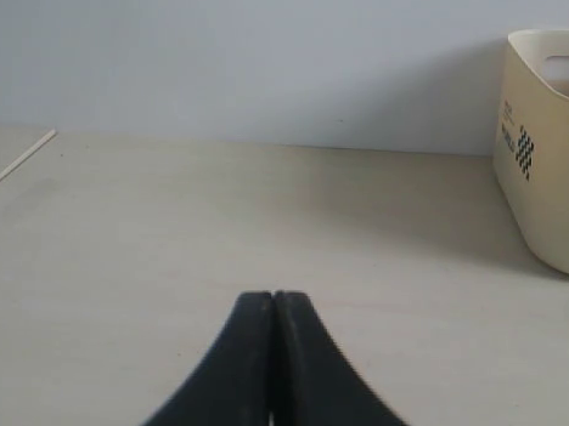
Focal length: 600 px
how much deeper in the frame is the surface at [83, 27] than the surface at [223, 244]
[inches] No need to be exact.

5 in

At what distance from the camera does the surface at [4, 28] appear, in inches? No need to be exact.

26 in

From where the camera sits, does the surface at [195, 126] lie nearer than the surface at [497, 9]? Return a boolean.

false

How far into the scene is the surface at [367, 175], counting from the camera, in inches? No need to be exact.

25 in

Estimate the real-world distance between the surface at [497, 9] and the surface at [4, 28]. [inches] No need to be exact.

21 in

